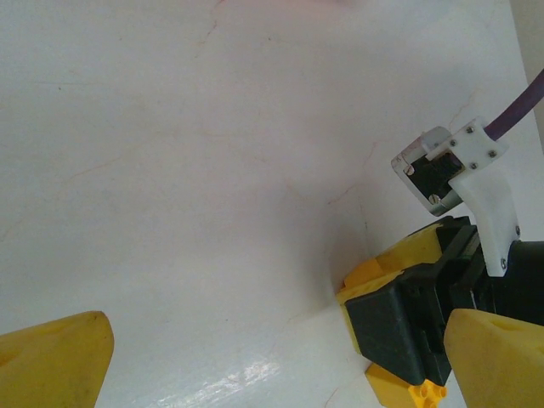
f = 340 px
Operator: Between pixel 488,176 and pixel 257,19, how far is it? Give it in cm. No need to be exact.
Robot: 19 centimetres
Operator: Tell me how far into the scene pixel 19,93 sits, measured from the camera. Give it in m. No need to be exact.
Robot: 0.16 metres
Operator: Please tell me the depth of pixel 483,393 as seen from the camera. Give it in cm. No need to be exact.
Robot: 8 centimetres
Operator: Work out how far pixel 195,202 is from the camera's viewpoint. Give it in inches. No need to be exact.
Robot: 8 inches
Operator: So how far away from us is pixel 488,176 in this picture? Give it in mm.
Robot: 162 millimetres
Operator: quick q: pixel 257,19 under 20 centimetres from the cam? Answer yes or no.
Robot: No
